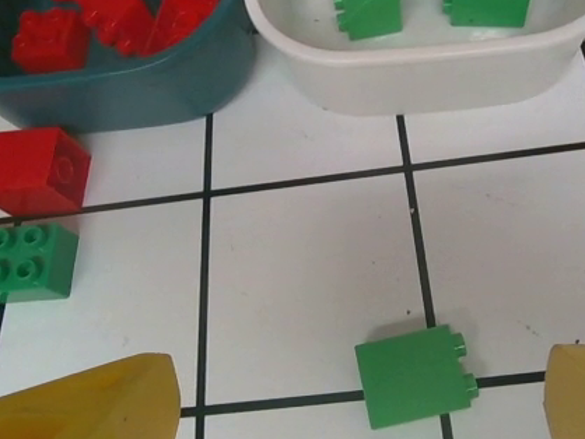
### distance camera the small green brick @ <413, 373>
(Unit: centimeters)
About 21.1 cm

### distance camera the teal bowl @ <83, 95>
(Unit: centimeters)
About 24.7 cm

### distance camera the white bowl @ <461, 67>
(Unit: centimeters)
About 22.3 cm

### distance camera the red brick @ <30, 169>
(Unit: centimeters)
About 25.6 cm

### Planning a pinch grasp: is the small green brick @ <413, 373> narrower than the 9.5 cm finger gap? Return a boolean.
True

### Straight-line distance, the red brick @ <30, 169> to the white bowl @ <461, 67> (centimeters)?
About 20.0 cm

